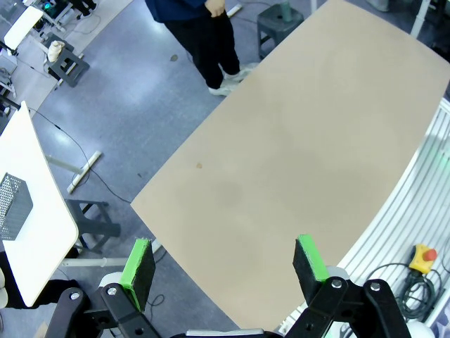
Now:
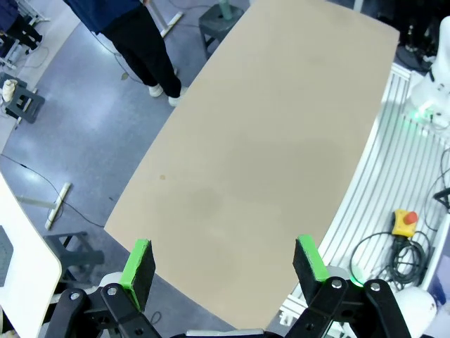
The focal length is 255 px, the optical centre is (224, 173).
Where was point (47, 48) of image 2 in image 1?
[99, 16]
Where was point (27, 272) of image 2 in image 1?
[42, 231]
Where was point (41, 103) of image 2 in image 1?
[85, 69]
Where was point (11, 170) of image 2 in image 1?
[44, 129]
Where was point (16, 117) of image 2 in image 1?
[57, 79]
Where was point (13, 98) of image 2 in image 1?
[57, 59]
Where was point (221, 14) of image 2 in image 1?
[281, 15]
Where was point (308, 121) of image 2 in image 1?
[352, 139]
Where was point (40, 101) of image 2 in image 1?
[84, 67]
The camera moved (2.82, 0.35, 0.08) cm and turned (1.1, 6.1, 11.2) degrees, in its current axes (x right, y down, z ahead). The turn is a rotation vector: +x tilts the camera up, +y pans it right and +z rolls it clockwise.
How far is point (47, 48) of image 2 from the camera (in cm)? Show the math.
Match in image 1: (99, 16)
Lens distortion: too large to triangulate
Estimated depth ≈ 274.3 cm
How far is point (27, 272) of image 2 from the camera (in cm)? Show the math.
Match in image 1: (42, 231)
Lens distortion: too large to triangulate
Estimated depth ≈ 83.1 cm
